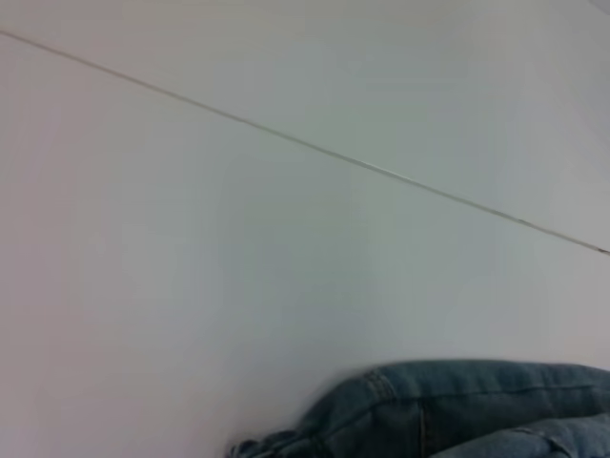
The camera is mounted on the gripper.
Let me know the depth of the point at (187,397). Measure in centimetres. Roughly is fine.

25 cm

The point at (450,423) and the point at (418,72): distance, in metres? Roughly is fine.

0.30 m

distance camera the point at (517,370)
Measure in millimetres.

369 mm

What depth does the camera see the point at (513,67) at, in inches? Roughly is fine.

24 in

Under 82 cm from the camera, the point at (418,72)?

yes

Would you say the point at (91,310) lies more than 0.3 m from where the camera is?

no

